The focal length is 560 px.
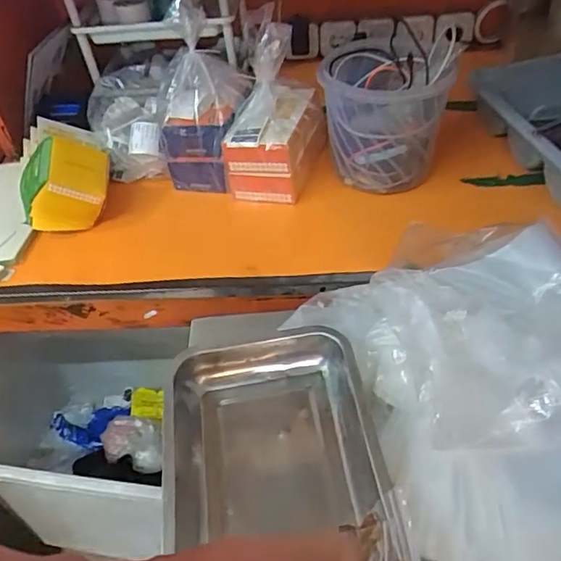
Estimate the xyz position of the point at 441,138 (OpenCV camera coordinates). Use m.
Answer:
(0.302, -0.267, 1.047)

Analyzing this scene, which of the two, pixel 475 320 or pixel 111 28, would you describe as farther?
pixel 111 28

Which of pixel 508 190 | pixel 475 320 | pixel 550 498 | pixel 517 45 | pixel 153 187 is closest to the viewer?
pixel 550 498

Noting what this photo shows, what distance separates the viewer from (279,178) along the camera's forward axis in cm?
89.5

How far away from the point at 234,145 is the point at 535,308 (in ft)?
1.694

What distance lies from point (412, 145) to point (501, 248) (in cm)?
25.6

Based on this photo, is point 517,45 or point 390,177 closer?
point 390,177

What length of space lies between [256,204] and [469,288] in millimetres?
429

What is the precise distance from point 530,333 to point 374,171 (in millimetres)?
392

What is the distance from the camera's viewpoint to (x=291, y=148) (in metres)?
0.865

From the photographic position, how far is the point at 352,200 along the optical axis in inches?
35.88

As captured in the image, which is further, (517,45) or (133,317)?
(517,45)

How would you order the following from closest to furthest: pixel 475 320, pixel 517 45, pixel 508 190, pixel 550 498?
pixel 550 498 → pixel 475 320 → pixel 508 190 → pixel 517 45

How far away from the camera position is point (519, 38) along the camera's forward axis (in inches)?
44.88

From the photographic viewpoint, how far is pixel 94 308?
32.74 inches

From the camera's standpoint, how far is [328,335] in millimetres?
641

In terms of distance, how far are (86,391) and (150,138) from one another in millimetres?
882

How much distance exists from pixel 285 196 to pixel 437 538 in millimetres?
560

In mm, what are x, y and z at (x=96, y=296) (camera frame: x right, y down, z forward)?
(-267, 23, 813)

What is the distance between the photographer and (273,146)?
857mm

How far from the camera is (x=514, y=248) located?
2.193ft

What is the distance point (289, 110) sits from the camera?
0.881m

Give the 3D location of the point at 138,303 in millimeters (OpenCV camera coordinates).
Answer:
(-208, 33, 820)
